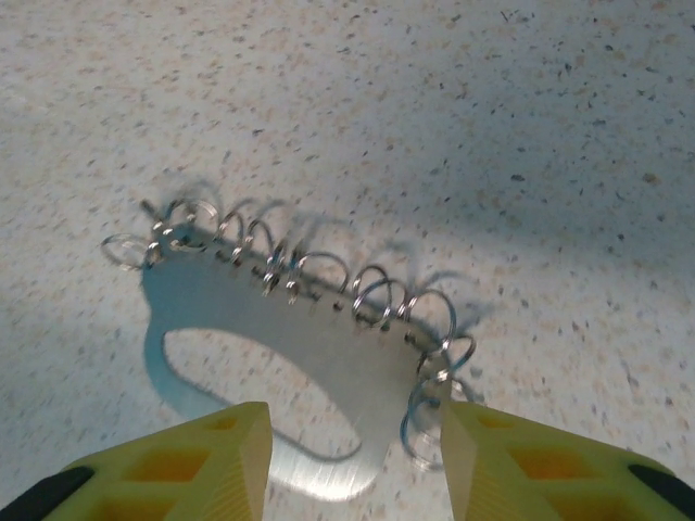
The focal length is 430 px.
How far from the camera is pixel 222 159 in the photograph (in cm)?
19.3

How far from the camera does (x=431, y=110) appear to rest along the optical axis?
0.528 ft

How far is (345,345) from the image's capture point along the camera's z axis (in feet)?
0.548

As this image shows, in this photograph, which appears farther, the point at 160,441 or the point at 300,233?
the point at 300,233

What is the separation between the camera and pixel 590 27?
0.143 m

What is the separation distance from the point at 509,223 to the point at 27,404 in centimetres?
26.2

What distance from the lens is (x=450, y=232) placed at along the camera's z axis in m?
0.156

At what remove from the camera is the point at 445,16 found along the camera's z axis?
16.1cm

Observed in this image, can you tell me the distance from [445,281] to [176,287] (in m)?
0.123

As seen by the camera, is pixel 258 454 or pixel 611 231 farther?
pixel 611 231

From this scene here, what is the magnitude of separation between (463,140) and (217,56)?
123 millimetres

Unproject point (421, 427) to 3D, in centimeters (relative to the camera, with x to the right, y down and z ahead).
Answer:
(2.7, 5.9, 15.5)

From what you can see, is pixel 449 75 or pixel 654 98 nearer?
pixel 654 98

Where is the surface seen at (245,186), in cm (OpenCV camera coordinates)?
(-4.6, -3.5, 18.8)

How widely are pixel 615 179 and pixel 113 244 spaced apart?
8.69 inches

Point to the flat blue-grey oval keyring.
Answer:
(283, 347)

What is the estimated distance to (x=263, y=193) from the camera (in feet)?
0.606

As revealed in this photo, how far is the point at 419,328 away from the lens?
15.7cm
